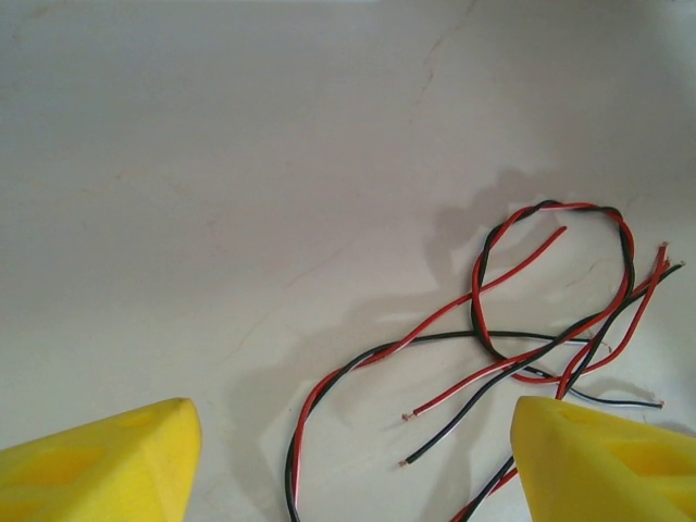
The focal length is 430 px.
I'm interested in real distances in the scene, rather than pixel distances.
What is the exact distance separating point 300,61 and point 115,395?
0.17 metres

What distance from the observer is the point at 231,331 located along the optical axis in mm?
190

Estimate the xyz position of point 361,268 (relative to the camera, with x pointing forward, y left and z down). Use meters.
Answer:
(0.213, -0.006, 0.004)

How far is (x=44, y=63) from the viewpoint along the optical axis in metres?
0.17

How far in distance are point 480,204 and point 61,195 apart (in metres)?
0.20

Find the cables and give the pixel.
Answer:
[544,326]

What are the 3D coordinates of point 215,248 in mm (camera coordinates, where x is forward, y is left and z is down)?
(190, 59, -5)

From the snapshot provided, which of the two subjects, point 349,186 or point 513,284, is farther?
point 513,284

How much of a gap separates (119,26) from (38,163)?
2.68 inches

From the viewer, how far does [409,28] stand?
232 millimetres

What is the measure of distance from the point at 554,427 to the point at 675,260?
0.29 meters

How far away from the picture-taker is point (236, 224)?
193 millimetres

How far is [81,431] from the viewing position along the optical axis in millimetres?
76

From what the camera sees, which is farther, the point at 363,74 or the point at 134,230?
the point at 363,74

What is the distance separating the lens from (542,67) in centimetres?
26.4

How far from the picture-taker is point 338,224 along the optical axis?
0.691 feet

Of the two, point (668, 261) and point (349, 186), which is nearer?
point (349, 186)

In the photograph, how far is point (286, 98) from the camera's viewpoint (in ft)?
0.68
